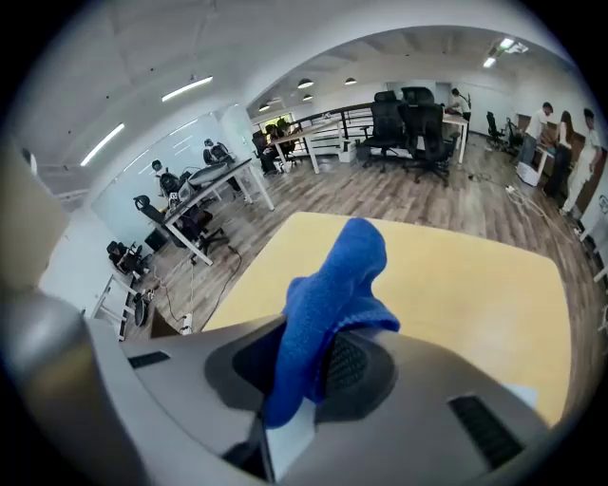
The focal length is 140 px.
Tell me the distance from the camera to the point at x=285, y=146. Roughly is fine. Its depth is about 2.9 m.
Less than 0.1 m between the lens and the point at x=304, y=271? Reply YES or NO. NO
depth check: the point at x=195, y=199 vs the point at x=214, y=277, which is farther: The point at x=214, y=277 is the more distant one.
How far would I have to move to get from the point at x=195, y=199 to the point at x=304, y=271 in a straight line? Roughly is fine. Looks like 1.6 m.
